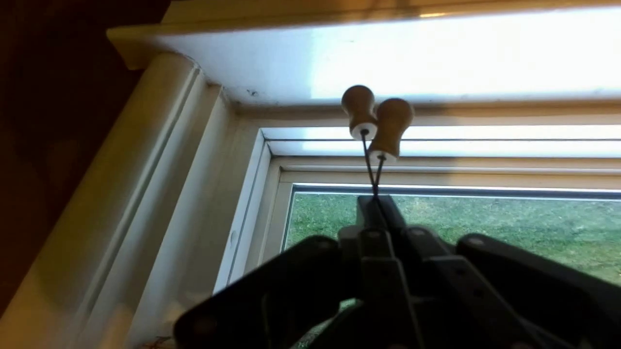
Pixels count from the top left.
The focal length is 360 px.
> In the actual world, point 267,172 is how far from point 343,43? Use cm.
I'd say 15.6 cm.
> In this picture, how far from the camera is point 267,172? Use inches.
14.8 in.
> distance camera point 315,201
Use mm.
Depth: 391 mm.
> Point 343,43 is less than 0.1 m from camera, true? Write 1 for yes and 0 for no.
0
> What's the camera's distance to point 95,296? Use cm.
The depth is 20.8 cm.
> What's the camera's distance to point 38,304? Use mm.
I'd estimate 195 mm.
